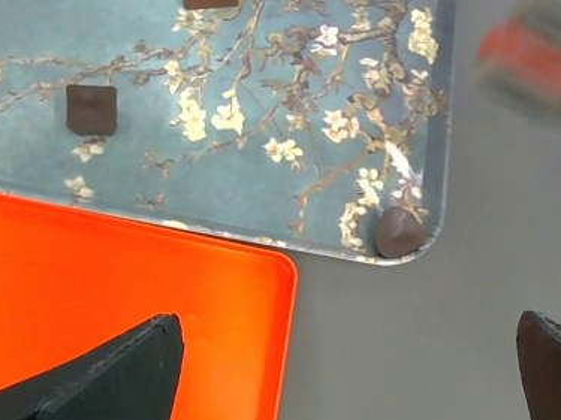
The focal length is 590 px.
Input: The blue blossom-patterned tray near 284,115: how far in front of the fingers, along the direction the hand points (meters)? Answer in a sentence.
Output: The axial distance from the jaws to the blue blossom-patterned tray near 284,115 is 0.232 meters.
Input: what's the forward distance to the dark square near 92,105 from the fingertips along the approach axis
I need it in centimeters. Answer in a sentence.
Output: Moving straight along its axis, the tool tip reaches the level of the dark square near 92,105 after 19.3 centimeters.
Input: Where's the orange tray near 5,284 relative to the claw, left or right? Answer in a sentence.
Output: Measured against the claw, the orange tray near 5,284 lies left.
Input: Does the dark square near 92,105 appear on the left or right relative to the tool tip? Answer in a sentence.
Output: To reach the dark square near 92,105, the hand has to go left.
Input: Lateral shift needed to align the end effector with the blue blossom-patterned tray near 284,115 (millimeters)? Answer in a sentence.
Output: Compared with the fingertips, the blue blossom-patterned tray near 284,115 sits off to the side by 42 millimeters to the left.
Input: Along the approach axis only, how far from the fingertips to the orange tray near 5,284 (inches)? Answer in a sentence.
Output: The forward offset of the orange tray near 5,284 from the gripper's fingertips along the approach axis is 4.1 inches.
